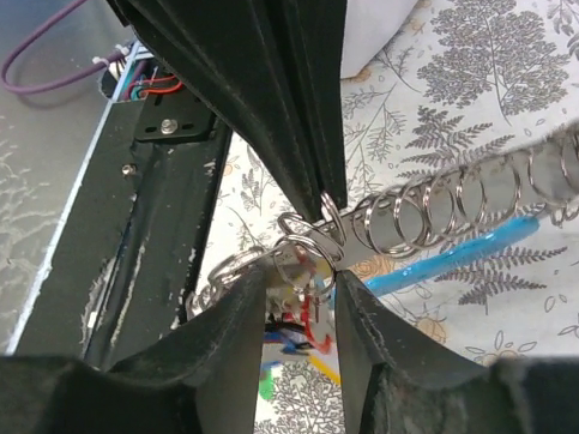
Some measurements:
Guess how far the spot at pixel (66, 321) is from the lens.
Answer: 33 cm
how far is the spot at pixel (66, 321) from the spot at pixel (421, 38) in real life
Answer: 35 cm
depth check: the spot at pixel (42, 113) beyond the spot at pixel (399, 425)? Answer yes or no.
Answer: Yes
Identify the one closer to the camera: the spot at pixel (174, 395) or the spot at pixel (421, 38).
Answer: The spot at pixel (174, 395)
